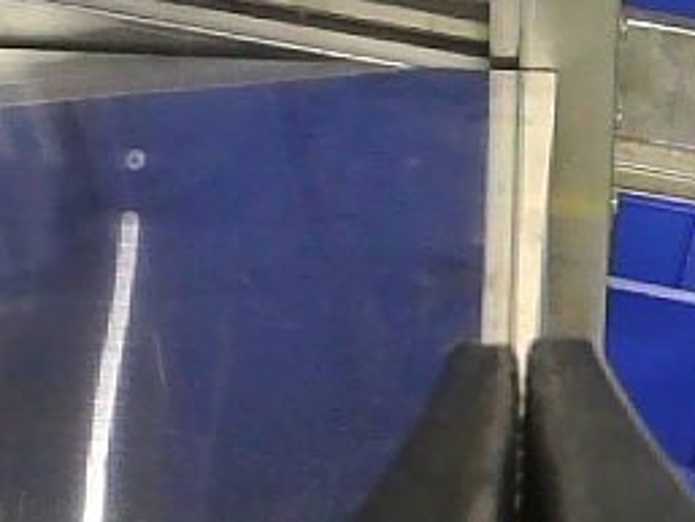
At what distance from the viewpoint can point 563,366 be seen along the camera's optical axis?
112 millimetres

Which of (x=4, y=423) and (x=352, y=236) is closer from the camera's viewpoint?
(x=4, y=423)

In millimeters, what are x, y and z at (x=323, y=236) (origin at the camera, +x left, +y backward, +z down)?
(9, -499, -9)

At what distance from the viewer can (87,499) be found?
1.238ft

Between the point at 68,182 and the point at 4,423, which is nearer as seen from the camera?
the point at 4,423

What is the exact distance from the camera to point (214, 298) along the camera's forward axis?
46.4 cm

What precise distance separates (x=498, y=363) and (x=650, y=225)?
1.26 meters

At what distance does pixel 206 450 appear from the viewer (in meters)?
0.39

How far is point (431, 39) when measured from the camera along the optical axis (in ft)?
2.29

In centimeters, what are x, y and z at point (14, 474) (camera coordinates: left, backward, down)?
(8.8, -38.7, 5.6)

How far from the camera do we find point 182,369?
1.404 ft

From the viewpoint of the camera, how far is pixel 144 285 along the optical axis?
0.47 metres

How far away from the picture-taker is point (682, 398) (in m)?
1.27

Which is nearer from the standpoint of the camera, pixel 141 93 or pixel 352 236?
pixel 352 236

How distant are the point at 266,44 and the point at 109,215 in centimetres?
19.3

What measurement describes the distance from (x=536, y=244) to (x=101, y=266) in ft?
0.51

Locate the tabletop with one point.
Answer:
(63, 309)

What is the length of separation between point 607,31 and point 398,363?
27.8 cm
